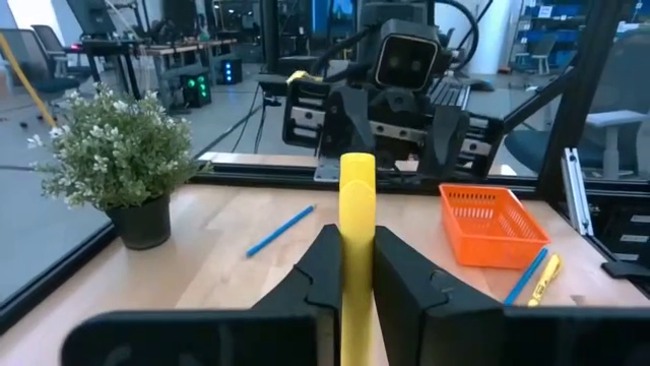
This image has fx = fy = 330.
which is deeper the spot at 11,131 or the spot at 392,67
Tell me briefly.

I'd go with the spot at 11,131.

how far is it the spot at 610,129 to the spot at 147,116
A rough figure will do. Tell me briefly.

Around 1.79 metres.

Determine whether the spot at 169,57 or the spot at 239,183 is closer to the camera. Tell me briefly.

It looks like the spot at 239,183 is nearer.

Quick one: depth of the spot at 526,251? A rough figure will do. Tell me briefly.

Depth: 0.42 metres.

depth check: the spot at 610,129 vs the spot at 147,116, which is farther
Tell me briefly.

The spot at 610,129 is farther.

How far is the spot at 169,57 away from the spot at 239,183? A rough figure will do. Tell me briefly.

Roughly 4.45 metres.

